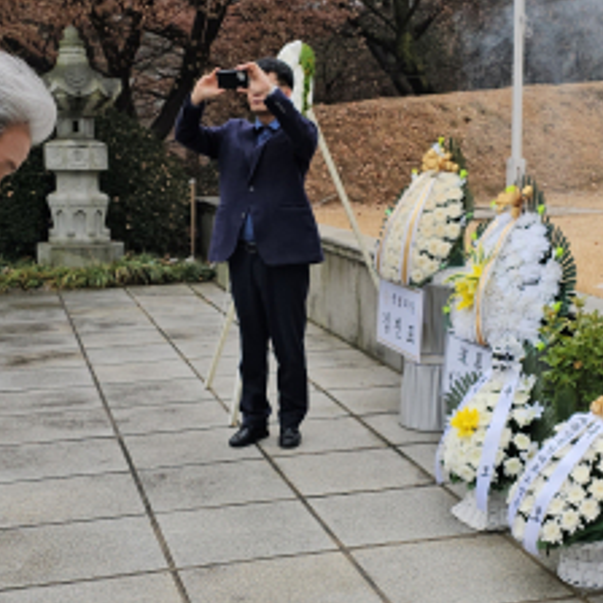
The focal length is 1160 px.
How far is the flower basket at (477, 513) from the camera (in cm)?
426.2
